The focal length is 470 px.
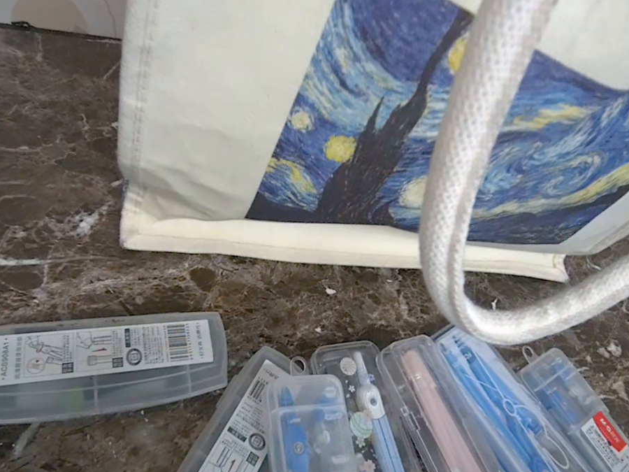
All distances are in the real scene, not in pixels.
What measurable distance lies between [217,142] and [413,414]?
171 mm

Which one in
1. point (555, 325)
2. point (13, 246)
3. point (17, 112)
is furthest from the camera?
point (17, 112)

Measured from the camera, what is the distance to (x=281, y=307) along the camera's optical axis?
0.977 ft

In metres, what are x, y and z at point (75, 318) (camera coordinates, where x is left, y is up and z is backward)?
(0.130, -0.043, -0.250)

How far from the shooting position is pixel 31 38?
369mm

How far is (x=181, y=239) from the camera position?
29.0cm

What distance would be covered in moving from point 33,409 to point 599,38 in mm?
270

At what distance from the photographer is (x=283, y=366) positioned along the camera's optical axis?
0.835ft

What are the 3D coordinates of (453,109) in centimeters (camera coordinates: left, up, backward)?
(-3.8, 3.2, -13.4)

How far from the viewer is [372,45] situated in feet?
0.589

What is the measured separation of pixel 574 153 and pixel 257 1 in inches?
6.66

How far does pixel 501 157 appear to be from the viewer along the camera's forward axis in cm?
22.6

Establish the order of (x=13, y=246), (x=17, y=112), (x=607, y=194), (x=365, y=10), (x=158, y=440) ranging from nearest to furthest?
(x=365, y=10)
(x=158, y=440)
(x=13, y=246)
(x=607, y=194)
(x=17, y=112)

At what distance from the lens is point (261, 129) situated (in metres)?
0.212

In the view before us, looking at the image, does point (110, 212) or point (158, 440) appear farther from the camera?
point (110, 212)

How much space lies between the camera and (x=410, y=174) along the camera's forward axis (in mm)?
234

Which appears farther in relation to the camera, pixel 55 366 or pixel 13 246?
pixel 13 246

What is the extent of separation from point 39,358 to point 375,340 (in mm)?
193

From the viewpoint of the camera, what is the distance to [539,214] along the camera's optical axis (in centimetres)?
28.5

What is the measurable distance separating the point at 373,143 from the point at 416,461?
0.161 m

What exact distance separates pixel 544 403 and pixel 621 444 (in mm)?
52

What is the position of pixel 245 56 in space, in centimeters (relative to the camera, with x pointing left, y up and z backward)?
(2.6, 6.3, -18.2)

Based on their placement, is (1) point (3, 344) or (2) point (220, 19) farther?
(1) point (3, 344)
